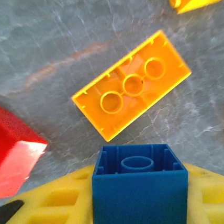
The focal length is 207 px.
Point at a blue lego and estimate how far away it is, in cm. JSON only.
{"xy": [140, 187], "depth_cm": 6.8}
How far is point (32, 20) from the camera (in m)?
0.125
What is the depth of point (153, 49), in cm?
12.4
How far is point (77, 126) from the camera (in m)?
0.132
